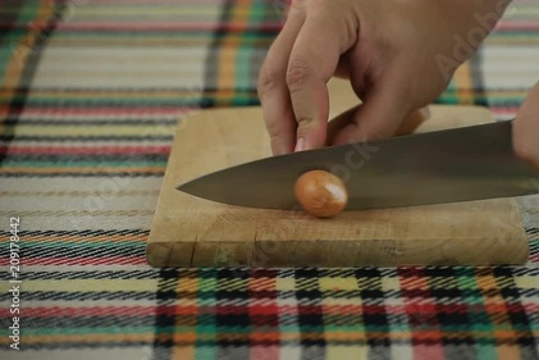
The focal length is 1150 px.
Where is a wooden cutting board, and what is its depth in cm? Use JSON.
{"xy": [311, 235], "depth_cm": 64.6}
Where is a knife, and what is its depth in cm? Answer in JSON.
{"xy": [386, 172], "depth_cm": 64.8}
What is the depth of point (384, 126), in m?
0.686
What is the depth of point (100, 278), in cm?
63.9
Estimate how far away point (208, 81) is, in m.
0.819
